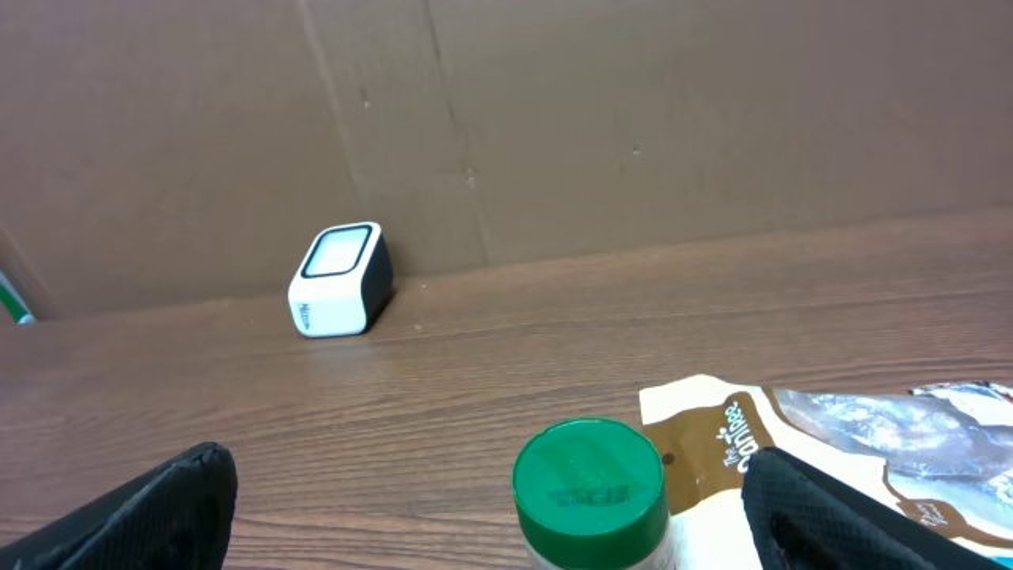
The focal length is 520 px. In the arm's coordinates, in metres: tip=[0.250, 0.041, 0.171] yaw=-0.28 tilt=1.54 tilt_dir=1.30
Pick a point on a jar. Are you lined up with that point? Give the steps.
Jar: at (589, 474)
Spot straight below the gripper: below the picture
Offset right in the picture ≈ 0.017 m
Offset up in the picture ≈ 0.090 m
Picture right, in the arm's axes = (cos(yaw), sin(yaw)) = (cos(-0.28), sin(-0.28)) = (0.961, -0.276)
Picture up, in the arm's axes = (-sin(yaw), cos(yaw)) = (0.276, 0.961)
Move = offset right × picture right + offset up × picture up = 0.017 × (0.961, -0.276) + 0.090 × (0.276, 0.961) = (0.041, 0.082) m
New position = tip + move = (0.250, 0.041) + (0.041, 0.082) = (0.291, 0.123) m
Length of the move = √(0.041² + 0.082²) = 0.092 m
Lined up (within 0.02 m)? 0.092 ≥ 0.02, so no
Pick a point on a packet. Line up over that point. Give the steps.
Packet: at (915, 448)
Spot straight below the gripper: below the picture
Offset right in the picture ≈ 0.178 m
Offset up in the picture ≈ 0.122 m
Picture right, in the arm's axes = (cos(yaw), sin(yaw)) = (cos(-0.28), sin(-0.28)) = (0.961, -0.276)
Picture up, in the arm's axes = (-sin(yaw), cos(yaw)) = (0.276, 0.961)
Move = offset right × picture right + offset up × picture up = 0.178 × (0.961, -0.276) + 0.122 × (0.276, 0.961) = (0.205, 0.068) m
New position = tip + move = (0.250, 0.041) + (0.205, 0.068) = (0.455, 0.109) m
Length of the move = √(0.205² + 0.068²) = 0.216 m
Lined up already (within 0.02 m)? 0.216 ≥ 0.02, so no
